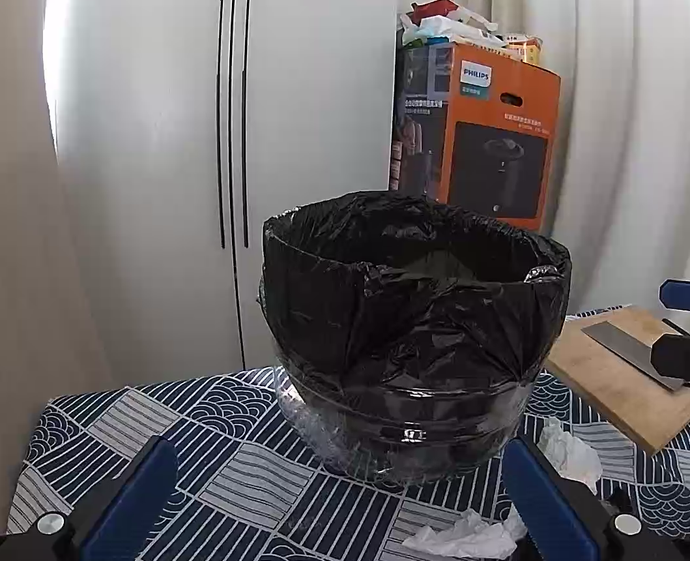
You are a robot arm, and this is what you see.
Q: depth of the cloth located at (236, 443)
[m]
A: 0.330 m.
Q: depth of the bin located at (414, 331)
[m]
A: 0.202 m.
Q: depth of point (274, 334)
[m]
A: 0.284 m.
Q: depth of point (319, 516)
[m]
A: 0.265 m.
Q: depth of point (423, 360)
[m]
A: 0.207 m.
